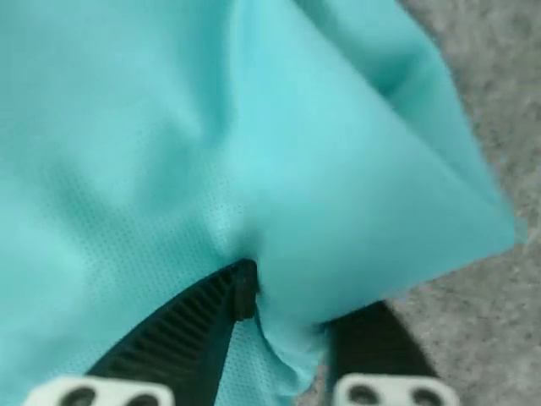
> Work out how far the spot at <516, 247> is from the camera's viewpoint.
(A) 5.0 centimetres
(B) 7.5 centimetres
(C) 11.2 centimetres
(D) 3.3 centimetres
(C) 11.2 centimetres
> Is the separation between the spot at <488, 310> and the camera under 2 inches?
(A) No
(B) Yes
(A) No
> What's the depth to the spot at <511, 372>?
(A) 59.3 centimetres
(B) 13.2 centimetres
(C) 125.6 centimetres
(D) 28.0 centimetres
(B) 13.2 centimetres
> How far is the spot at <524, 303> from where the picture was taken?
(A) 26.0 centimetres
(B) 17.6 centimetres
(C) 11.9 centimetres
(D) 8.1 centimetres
(C) 11.9 centimetres
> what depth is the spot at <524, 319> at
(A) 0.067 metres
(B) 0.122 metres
(B) 0.122 metres
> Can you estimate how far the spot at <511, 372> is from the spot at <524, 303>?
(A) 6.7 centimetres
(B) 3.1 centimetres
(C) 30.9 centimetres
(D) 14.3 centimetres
(B) 3.1 centimetres
